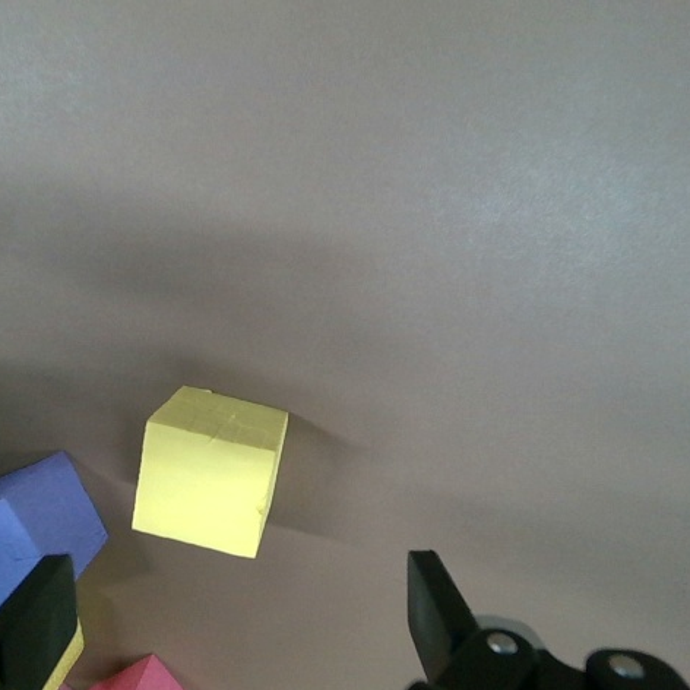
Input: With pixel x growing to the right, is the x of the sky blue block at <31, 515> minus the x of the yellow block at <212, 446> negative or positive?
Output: negative
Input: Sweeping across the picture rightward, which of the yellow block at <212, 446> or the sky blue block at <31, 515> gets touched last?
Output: the yellow block
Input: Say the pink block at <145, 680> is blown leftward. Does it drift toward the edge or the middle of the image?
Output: the edge
